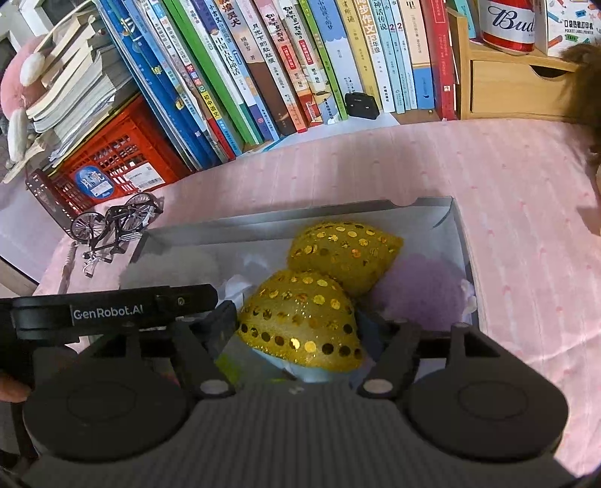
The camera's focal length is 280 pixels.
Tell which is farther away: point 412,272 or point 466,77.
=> Point 466,77, I'd say.
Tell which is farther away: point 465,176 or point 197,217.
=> Point 197,217, I'd say.
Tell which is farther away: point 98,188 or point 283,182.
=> Point 98,188, I'd say.
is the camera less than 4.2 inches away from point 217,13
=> No.
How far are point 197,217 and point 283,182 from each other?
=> ~4.2 inches
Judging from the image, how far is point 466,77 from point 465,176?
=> Looks like 4.7 inches.
